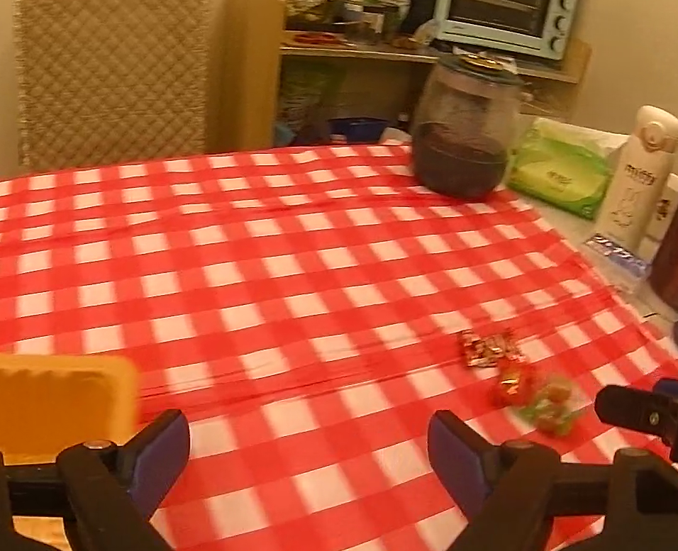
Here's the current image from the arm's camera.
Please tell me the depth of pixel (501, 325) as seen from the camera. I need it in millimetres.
451
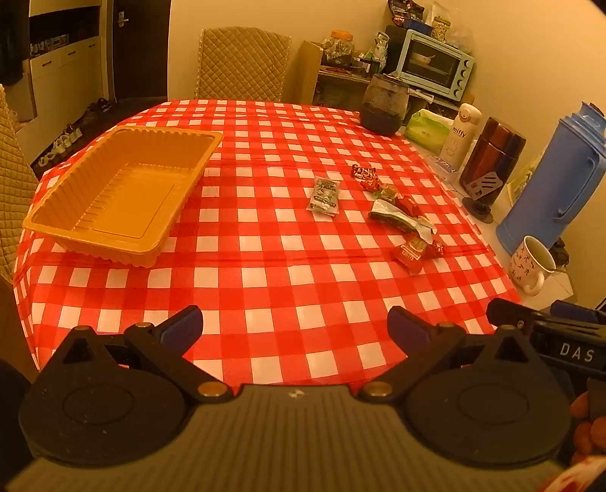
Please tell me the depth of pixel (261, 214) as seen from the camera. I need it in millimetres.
405
